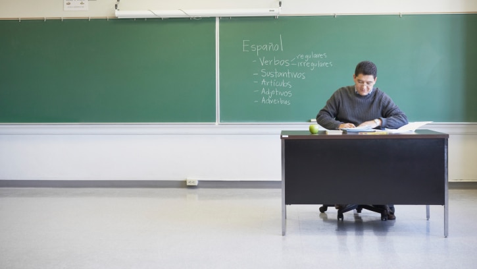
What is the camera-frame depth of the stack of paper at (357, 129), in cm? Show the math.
Edges: (339, 129), (373, 128)
Actual span across the line of sight ≈ 27.8 cm
Span in the image = √((373 - 339)² + (129 - 128)²) = 34 px
Focal length ≈ 530 px
Distance = focal length × actual span / span in the image = 530 × 27.8 / 34 = 433.4 cm
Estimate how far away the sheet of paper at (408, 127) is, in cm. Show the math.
Edges: (386, 129), (430, 123)
Actual span across the line of sight ≈ 36.2 cm
Span in the image = √((430 - 386)² + (129 - 123)²) = 44 px
Distance = focal length × actual span / span in the image = 530 × 36.2 / 44 = 436.0 cm
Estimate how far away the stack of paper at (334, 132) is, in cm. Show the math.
Edges: (325, 132), (342, 132)
Actual span across the line of sight ≈ 13.7 cm
Span in the image = 342 - 325 = 17 px
Distance = focal length × actual span / span in the image = 530 × 13.7 / 17 = 427.1 cm
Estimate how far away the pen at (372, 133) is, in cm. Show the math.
Edges: (358, 133), (387, 133)
Actual span across the line of sight ≈ 23.1 cm
Span in the image = 387 - 358 = 29 px
Distance = focal length × actual span / span in the image = 530 × 23.1 / 29 = 422.2 cm
